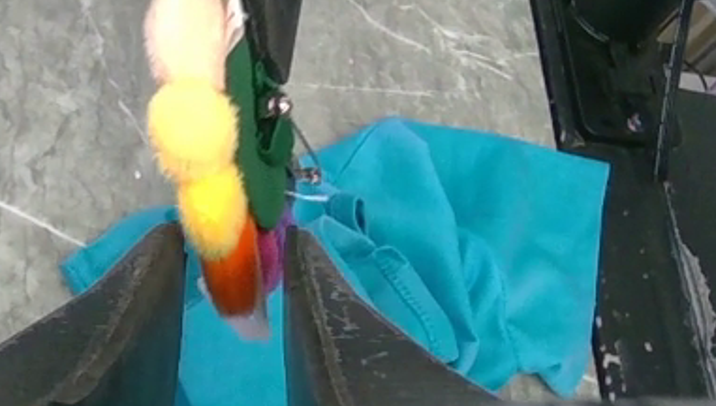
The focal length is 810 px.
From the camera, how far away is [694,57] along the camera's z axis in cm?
58.7

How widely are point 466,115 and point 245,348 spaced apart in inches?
10.38

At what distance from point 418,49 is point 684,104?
18.4 centimetres

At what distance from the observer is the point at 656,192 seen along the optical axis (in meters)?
0.520

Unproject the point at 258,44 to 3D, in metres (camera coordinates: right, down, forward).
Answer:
(-0.019, -0.030, 0.153)

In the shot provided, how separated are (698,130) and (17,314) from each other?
43.3 cm

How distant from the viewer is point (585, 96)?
1.731 feet

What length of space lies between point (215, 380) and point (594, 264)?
10.40 inches

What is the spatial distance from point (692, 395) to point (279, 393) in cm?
27.4

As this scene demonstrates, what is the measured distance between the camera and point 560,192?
49.1 centimetres

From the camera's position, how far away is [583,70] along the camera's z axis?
0.537 m

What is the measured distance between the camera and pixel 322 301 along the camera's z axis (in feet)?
0.345

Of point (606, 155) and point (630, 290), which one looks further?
point (606, 155)

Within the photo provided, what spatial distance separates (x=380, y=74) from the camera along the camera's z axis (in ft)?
1.643

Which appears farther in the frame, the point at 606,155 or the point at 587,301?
the point at 606,155

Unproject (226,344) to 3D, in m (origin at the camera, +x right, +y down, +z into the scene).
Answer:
(-0.048, 0.050, 0.290)

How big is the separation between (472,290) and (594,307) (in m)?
0.100

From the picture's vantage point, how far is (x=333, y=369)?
84mm

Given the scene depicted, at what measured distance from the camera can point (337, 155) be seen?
430mm

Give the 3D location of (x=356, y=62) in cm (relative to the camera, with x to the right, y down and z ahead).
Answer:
(-0.2, -8.7, 50.0)
